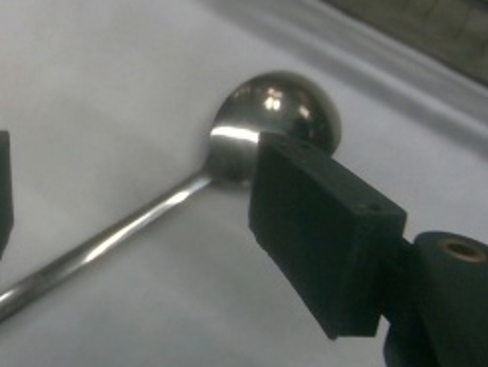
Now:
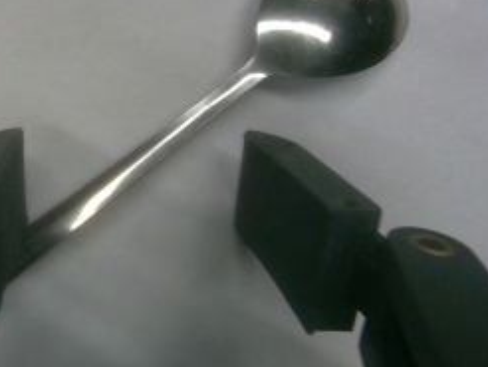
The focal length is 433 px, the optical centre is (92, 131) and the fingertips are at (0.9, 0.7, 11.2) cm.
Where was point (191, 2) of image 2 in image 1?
[164, 111]
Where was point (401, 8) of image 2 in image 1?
[336, 129]
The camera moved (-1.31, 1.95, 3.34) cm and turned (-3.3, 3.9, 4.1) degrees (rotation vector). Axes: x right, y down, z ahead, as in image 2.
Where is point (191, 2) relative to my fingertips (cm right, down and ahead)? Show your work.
Match in image 1: (164, 111)
Lens distortion: small
Corrected for the turn = (164, 111) rotated by (3.3, -3.9, -4.1) degrees = (132, 82)
Disparity in y = 82 - 2 = 80 px
Pixels from centre = 82 - 131 = -49 px
Depth = (focal length × move down - pixels from centre × move ahead) / disparity = (433 × 1.95 - (-49) × 3.34) / 80 = (844.35 - (-163.66)) / 80 = 1008.01 / 80 = 12.6 cm
Right of the camera = (x - centre x) × depth / focal length = (191 - 92) × 12.6 / 433 = 2.9 cm
Down from the camera = (y - centre y) × depth / focal length = (2 - 131) × 12.6 / 433 = -3.8 cm
From the fingertips = (right, down, depth) - fingertips = (2.9, -3.8, 12.6) - (0.9, 0.7, 11.2) = (2.0, -4.5, 1.4) cm
Between the fingers? no
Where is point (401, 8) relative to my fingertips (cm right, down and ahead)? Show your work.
Match in image 1: (336, 129)
Lens distortion: small
Corrected for the turn = (336, 129) rotated by (3.3, -3.9, -4.1) degrees = (298, 89)
Disparity in x = 298 - 401 = -103 px
Pixels from centre = 298 - 92 = 206 px
Depth = (focal length × move right - pixels from centre × move ahead) / disparity = (433 × (-1.31) - 206 × 3.34) / (-103) = (-567.23 - 688.04) / (-103) = -1255.27 / (-103) = 12.2 cm
Right of the camera = (x - centre x) × depth / focal length = (401 - 92) × 12.2 / 433 = 8.7 cm
Down from the camera = (y - centre y) × depth / focal length = (8 - 131) × 12.2 / 433 = -3.5 cm
From the fingertips = (right, down, depth) - fingertips = (8.7, -3.5, 12.2) - (0.9, 0.7, 11.2) = (7.8, -4.2, 1.0) cm
Between the fingers? no
